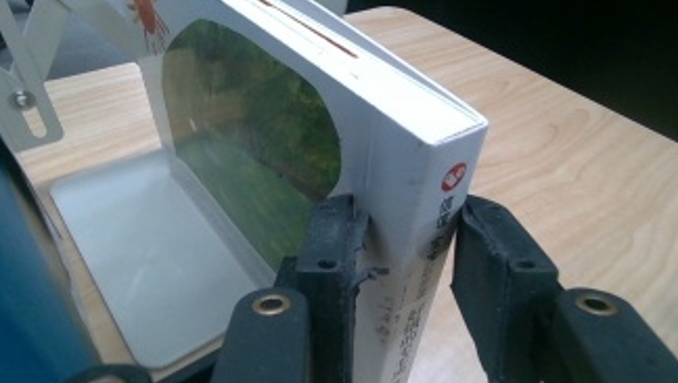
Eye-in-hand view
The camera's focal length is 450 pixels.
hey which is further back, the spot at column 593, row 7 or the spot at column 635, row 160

The spot at column 593, row 7.

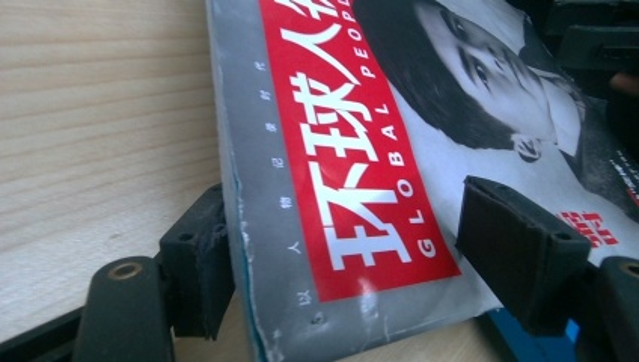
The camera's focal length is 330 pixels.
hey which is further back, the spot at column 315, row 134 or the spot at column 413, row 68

The spot at column 413, row 68.

